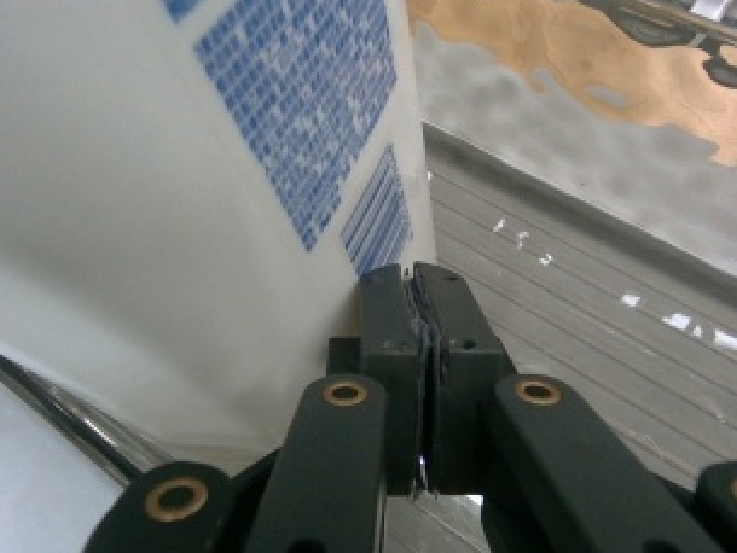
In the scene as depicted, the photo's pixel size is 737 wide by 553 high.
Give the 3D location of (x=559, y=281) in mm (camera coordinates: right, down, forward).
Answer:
(64, 2, 177)

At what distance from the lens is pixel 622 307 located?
0.17 metres

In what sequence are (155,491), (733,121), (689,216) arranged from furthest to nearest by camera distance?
(689,216)
(733,121)
(155,491)

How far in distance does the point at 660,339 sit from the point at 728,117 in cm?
6.8

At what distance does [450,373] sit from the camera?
0.08m

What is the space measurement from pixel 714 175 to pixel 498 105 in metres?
0.07

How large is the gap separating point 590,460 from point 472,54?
0.15 metres

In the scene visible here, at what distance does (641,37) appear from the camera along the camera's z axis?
0.14 m

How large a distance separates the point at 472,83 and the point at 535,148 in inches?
1.26

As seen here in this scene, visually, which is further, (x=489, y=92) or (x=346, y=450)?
(x=489, y=92)

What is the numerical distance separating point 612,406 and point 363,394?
0.12 meters

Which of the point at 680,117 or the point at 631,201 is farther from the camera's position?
the point at 631,201

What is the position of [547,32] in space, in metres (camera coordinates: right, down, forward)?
(0.051, -0.070, 0.151)

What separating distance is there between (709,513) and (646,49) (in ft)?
0.41

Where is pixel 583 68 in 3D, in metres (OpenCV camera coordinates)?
(0.062, -0.060, 0.153)

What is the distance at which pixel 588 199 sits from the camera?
0.19 meters

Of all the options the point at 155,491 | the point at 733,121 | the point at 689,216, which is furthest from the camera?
the point at 689,216

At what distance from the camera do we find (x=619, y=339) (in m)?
0.17

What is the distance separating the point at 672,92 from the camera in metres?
0.14

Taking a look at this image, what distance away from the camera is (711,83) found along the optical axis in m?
0.14

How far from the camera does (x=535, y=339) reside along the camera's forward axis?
6.62 inches

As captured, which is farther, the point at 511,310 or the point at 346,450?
the point at 511,310

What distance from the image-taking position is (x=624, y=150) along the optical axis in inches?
6.55
